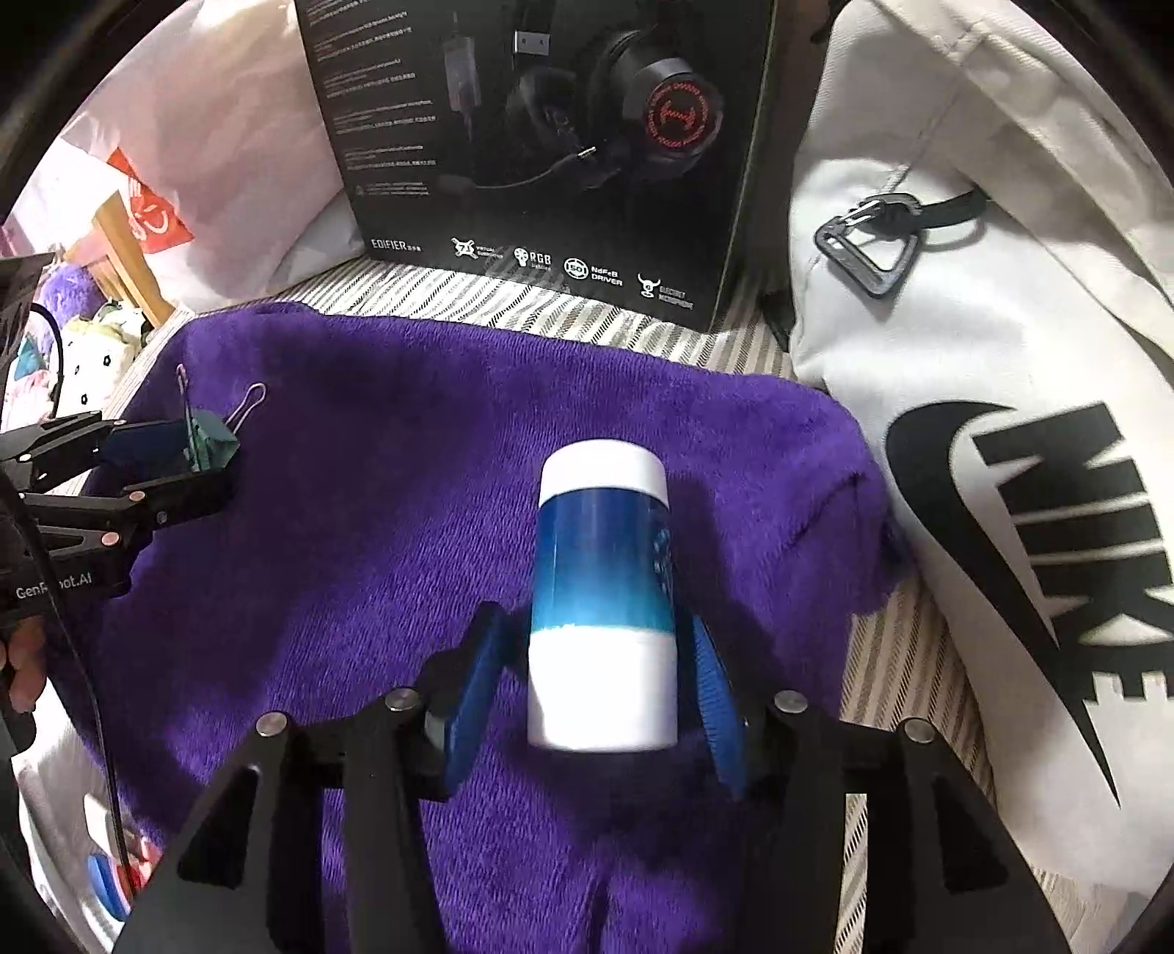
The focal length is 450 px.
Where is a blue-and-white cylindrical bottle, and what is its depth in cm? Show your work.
Pixel: (604, 602)
Opposite edges: (533, 595), (672, 595)
Size in the image = 672 - 533 = 139 px
Real size ≈ 3.2 cm
Depth = focal length · real size / size in the image = 450 · 3.2 / 139 = 10.4 cm
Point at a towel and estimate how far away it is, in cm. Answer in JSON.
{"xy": [367, 529], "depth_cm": 14.1}
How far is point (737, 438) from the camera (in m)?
0.128
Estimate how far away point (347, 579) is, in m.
0.133
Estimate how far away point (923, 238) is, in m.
0.092
